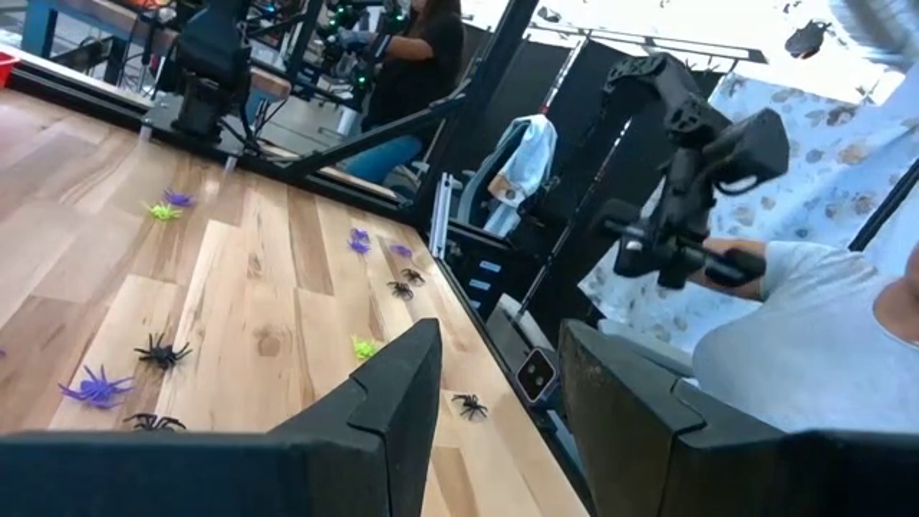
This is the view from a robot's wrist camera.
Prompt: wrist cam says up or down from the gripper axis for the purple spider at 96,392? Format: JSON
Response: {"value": "down"}

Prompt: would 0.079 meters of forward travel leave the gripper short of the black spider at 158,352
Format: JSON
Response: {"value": true}

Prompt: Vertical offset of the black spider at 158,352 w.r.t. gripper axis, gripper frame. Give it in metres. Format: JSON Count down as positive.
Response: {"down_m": 0.110}

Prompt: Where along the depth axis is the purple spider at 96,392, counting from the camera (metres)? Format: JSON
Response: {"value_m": 0.268}

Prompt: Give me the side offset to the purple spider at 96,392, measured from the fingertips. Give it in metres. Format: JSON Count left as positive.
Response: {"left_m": 0.224}

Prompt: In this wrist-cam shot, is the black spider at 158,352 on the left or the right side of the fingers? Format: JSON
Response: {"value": "left"}

